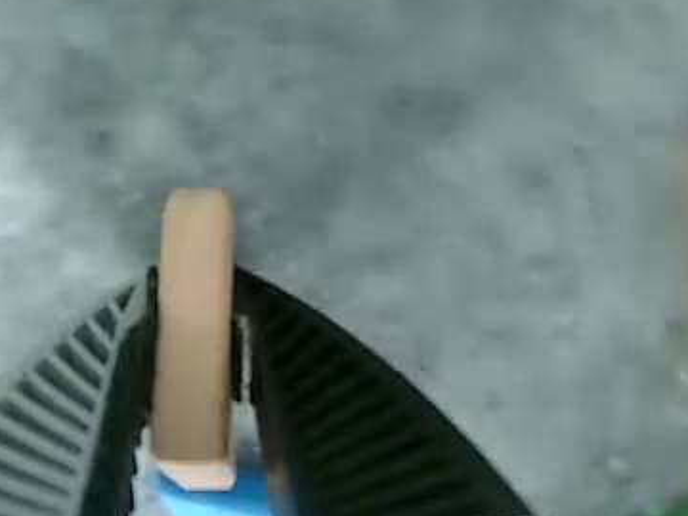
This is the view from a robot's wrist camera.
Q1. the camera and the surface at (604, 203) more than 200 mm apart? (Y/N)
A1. N

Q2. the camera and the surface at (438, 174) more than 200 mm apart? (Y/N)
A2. N

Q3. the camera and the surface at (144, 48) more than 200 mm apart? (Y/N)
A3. N

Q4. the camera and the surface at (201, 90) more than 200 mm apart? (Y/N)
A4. N

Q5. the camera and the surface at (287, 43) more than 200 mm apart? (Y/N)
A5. N

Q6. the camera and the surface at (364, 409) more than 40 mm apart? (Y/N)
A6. Y

